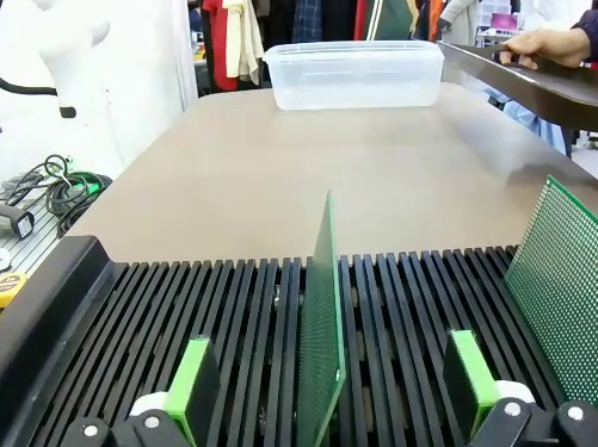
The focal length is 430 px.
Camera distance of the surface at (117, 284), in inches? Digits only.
10.9

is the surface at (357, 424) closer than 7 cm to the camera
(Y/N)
N

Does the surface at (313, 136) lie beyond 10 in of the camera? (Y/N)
Y

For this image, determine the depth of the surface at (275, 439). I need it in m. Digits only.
0.164

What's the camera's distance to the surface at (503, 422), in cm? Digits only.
8.5

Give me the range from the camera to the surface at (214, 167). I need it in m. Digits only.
0.521

